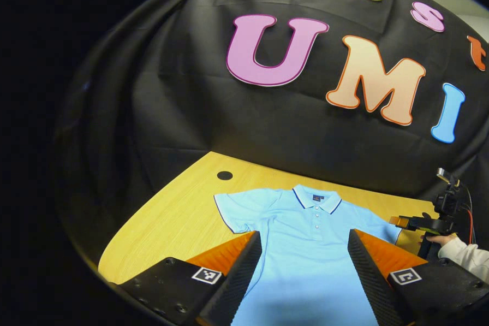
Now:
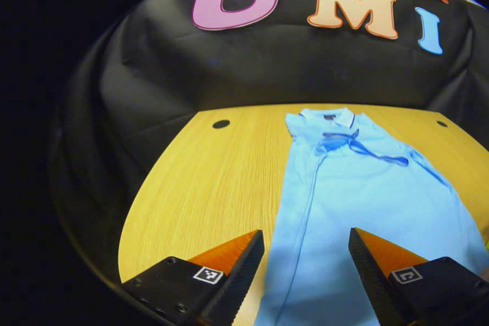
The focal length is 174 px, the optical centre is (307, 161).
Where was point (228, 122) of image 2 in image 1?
[231, 175]
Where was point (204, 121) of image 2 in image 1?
[212, 164]
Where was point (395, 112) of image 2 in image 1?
[383, 199]
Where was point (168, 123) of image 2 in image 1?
[182, 150]
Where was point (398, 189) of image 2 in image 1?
[336, 279]
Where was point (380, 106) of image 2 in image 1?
[371, 190]
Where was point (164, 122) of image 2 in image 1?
[179, 148]
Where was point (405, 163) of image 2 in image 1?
hidden
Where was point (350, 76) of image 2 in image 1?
[351, 159]
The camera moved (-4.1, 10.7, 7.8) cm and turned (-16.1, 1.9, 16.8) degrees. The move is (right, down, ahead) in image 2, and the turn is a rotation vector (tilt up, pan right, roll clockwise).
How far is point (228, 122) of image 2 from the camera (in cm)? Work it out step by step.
Match in image 1: (231, 175)
Lens distortion: too large to triangulate
Depth by eye ≈ 45.4 cm
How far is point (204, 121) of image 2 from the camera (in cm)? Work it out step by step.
Match in image 1: (212, 164)
Lens distortion: too large to triangulate
Depth by eye ≈ 45.6 cm
